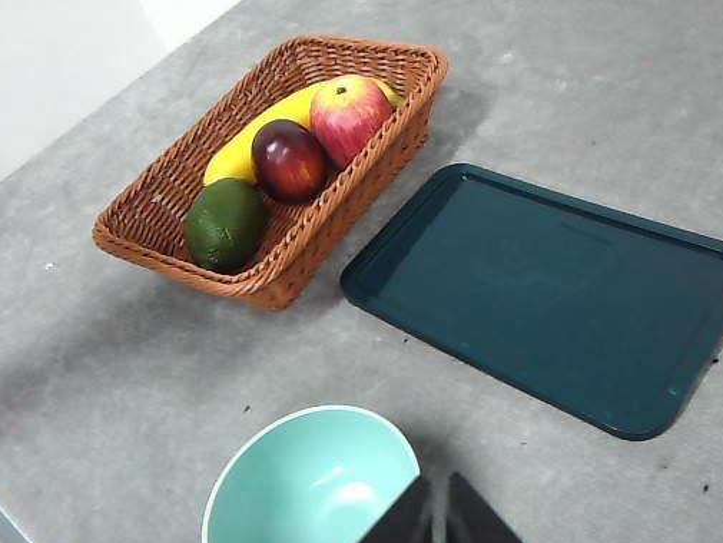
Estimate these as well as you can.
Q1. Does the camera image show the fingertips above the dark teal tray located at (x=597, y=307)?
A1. No.

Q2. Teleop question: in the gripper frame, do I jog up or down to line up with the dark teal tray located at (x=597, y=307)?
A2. Down.

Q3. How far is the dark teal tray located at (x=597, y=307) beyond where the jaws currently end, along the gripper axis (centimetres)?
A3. About 31.0 cm.

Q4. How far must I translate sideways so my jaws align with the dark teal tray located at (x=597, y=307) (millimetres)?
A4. 109 mm right.

